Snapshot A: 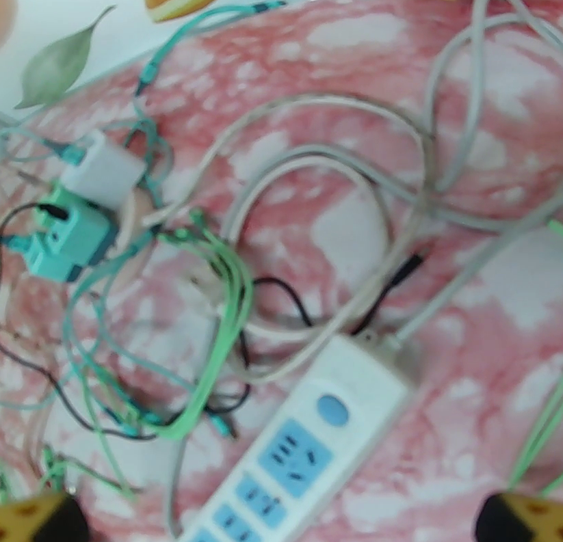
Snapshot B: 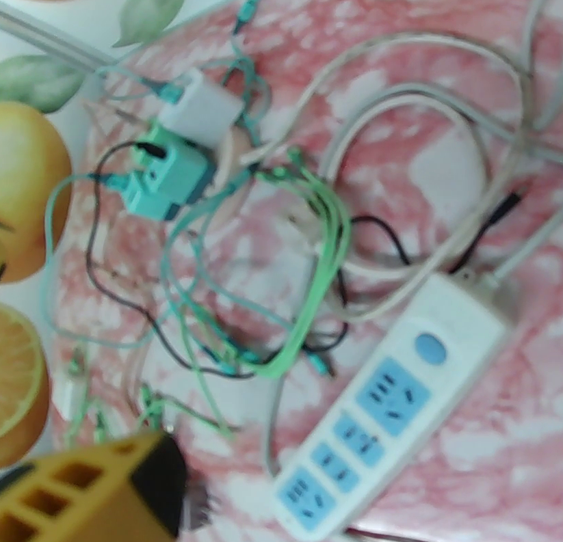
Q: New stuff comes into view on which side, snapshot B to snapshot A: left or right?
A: right
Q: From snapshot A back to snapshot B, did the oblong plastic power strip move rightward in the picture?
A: yes
